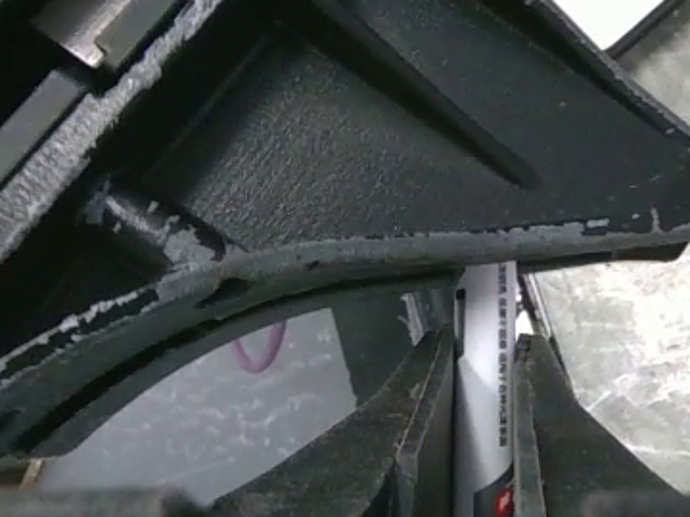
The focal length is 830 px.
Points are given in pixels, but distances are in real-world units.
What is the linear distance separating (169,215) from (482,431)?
5.2cm

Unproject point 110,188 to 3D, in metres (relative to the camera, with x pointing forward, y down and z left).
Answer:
(0.115, -0.009, 0.029)

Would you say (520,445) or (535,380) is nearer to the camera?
(520,445)

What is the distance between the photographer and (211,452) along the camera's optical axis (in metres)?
0.550

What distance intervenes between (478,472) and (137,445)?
1.681ft

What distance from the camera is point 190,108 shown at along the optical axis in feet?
0.396

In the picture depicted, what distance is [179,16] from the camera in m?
0.112

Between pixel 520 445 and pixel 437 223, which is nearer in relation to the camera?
pixel 520 445

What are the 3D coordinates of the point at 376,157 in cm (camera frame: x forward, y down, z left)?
(12.3, -1.5, -0.5)

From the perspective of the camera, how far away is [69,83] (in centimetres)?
11.0

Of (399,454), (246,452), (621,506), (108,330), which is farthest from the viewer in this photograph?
(246,452)

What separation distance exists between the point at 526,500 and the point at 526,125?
67 mm

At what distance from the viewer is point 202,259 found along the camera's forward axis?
112 mm

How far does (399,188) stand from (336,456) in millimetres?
45

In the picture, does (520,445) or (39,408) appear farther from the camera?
(39,408)

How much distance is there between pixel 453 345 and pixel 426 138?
0.107 ft

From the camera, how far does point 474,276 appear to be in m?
0.132

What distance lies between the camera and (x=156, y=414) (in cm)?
58.9

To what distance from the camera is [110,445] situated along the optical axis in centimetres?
61.6

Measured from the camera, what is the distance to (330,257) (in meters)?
0.117

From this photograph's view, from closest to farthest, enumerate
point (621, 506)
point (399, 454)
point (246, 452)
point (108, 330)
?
point (621, 506) → point (399, 454) → point (108, 330) → point (246, 452)

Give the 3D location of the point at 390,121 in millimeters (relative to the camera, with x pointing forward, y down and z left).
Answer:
(125, -20, -7)
